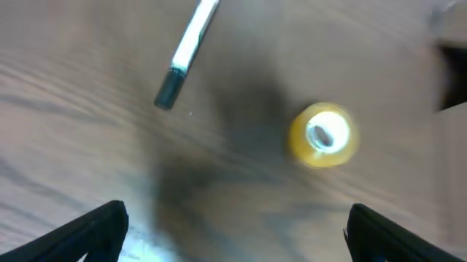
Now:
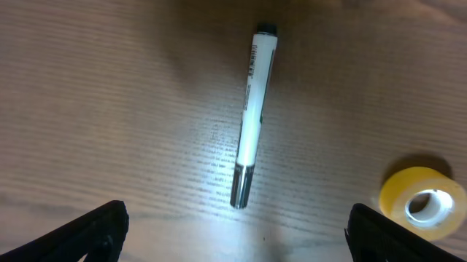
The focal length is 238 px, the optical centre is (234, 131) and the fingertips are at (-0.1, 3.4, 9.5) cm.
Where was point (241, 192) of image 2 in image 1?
[170, 94]
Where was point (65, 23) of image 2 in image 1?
out of view
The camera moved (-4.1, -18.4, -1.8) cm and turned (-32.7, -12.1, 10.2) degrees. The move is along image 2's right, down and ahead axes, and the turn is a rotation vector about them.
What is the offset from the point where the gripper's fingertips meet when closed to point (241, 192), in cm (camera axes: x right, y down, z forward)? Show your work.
Same point in image 1: (170, 94)
Lens distortion: small
Without the rotation = (170, 94) rotated by (32.7, 12.1, -10.2) degrees = (191, -61)
Disparity in y = -61 - 192 = -253 px
Pixels from centre = -61 - 131 = -192 px
Depth = (focal length * move down - pixels from centre * move ahead) / disparity = (238 * (-18.4) - (-192) * (-1.8)) / (-253) = (-4379.2 - 345.6) / (-253) = -4724.8 / (-253) = 18.7 cm
Right of the camera = (x - centre x) * depth / focal length = (241 - 234) * 18.7 / 238 = 0.6 cm
Down from the camera = (y - centre y) * depth / focal length = (192 - 131) * 18.7 / 238 = 4.8 cm
From the fingertips = (right, down, depth) - fingertips = (0.6, 4.8, 18.7) - (-0.1, 3.4, 9.5) = (0.7, 1.4, 9.2) cm
Would the fingertips close on that exact spot? no
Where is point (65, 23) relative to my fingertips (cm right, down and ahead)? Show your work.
Same point in image 1: out of view, so can't triangulate
Depth ~ 17.1 cm
Right of the camera ~ -12.4 cm
Down from the camera ~ -7.9 cm
From the fingertips = (right, down, depth) - fingertips = (-12.4, -7.9, 17.1) - (-0.1, 3.4, 9.5) = (-12.3, -11.3, 7.6) cm
Would the fingertips close on that exact spot? no
